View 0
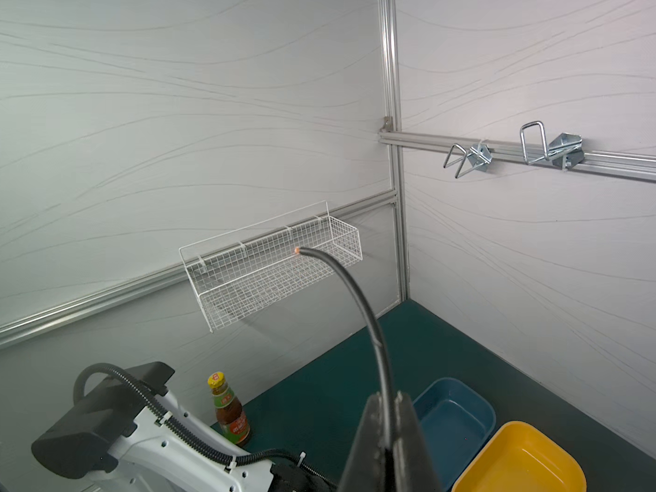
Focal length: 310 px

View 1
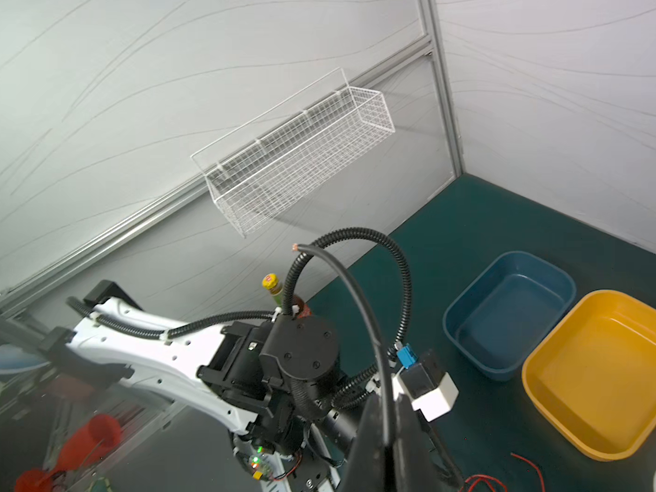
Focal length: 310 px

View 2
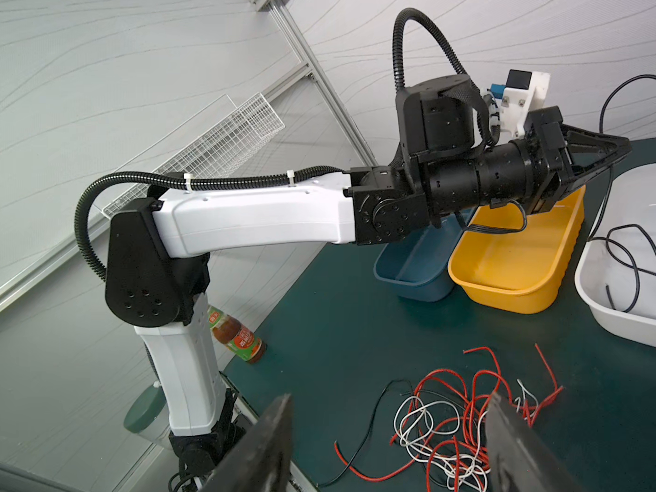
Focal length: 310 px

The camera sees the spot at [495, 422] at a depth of 78 millimeters.
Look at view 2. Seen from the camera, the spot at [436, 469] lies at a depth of 367 millimeters.
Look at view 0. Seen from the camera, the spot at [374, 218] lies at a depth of 1011 millimeters.
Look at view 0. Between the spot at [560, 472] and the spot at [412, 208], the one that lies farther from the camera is the spot at [412, 208].
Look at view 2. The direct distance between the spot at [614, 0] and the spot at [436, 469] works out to 685 millimeters.
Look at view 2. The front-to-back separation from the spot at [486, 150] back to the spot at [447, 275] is 204 millimeters.
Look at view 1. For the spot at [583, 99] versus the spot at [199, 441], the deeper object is the spot at [199, 441].
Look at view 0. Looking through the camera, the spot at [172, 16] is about 636 millimeters away.
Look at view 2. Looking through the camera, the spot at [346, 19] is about 756 millimeters away.
